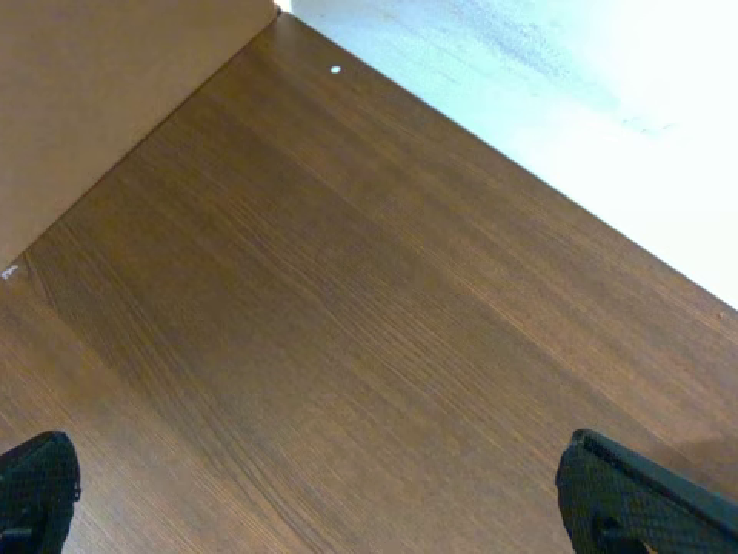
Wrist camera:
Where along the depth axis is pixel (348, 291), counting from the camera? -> 48.7cm
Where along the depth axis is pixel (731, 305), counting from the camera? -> 50.0cm
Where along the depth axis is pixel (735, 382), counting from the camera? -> 47.8cm
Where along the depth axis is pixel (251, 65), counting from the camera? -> 56.6cm
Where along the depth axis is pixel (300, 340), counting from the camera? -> 46.9cm
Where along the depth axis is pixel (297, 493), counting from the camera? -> 42.7cm
